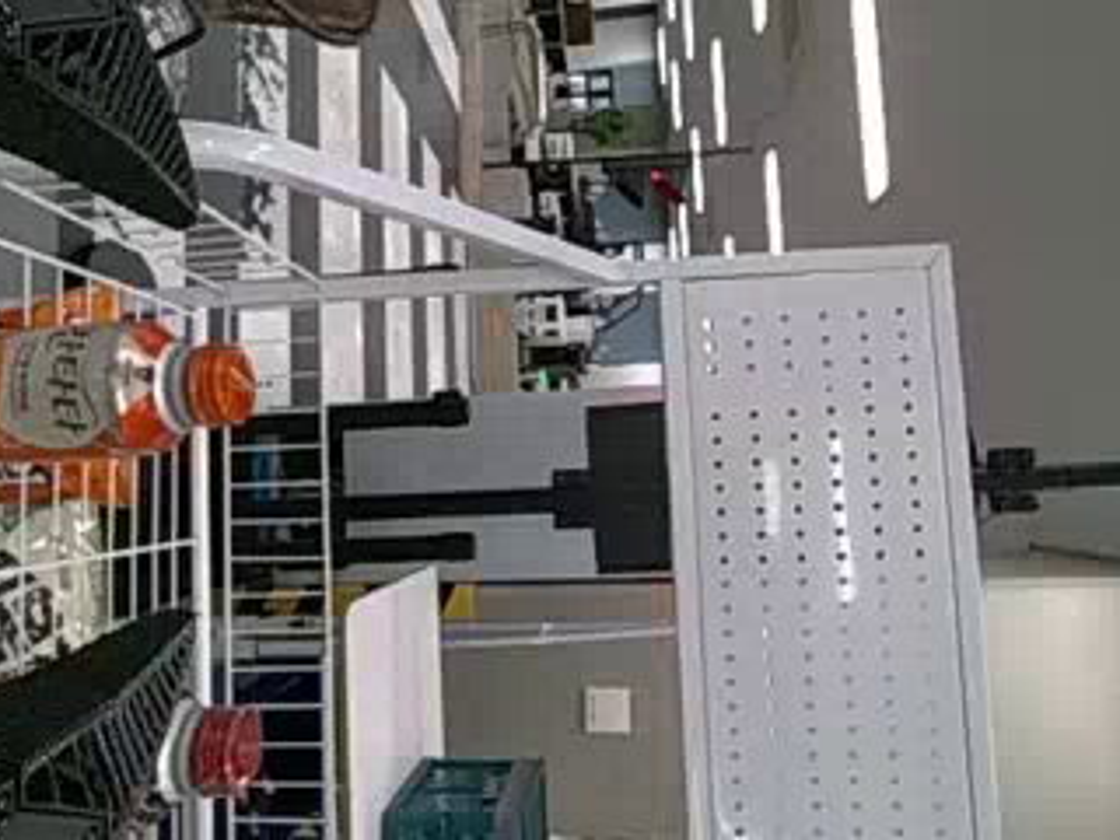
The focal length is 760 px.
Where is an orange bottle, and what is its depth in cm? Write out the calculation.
Location: (78, 393)
Opposite edges: (92, 328), (102, 454)
Size in pixels = √((102 - 92)² + (454 - 328)²) = 126 px
Actual size ≈ 5.6 cm
Depth = focal length × actual size / size in pixels = 760 × 5.6 / 126 = 33.8 cm
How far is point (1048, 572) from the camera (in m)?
2.029
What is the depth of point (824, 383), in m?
0.503
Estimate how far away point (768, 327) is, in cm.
51.1
